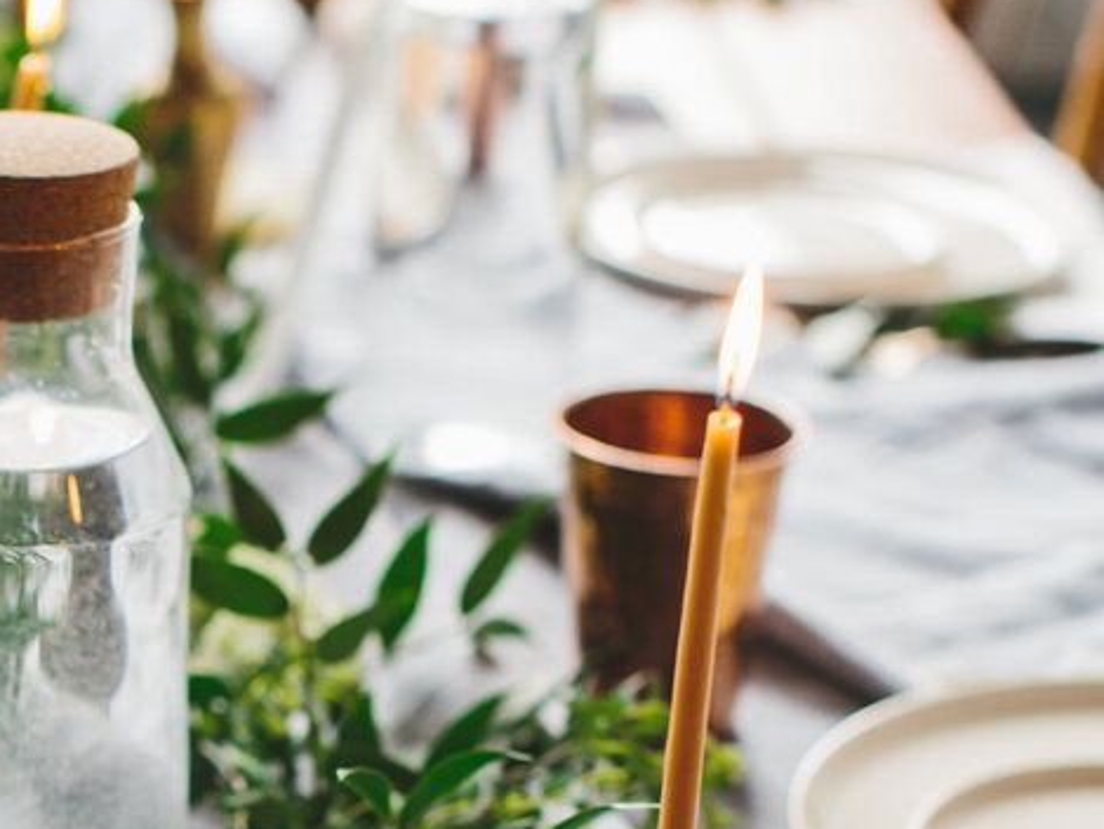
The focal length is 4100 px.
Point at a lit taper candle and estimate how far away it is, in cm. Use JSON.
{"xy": [700, 625], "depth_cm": 97.5}
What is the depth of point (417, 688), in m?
1.475
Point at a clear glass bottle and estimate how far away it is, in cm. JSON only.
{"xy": [27, 599], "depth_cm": 115.9}
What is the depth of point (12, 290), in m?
1.114
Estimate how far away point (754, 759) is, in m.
1.422
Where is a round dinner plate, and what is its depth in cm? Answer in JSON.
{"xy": [822, 224], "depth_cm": 194.8}
